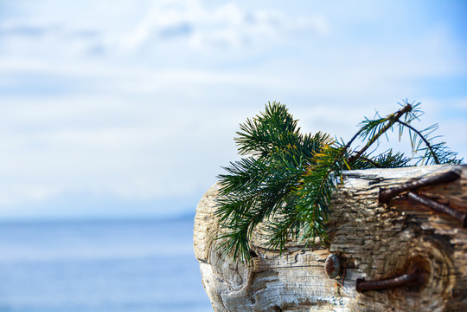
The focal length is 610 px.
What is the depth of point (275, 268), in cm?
83.6
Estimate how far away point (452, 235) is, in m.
0.66
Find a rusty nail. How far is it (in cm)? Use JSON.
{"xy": [417, 185], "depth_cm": 67.9}
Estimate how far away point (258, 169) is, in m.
0.85
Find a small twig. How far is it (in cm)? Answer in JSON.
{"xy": [382, 131], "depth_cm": 72.9}
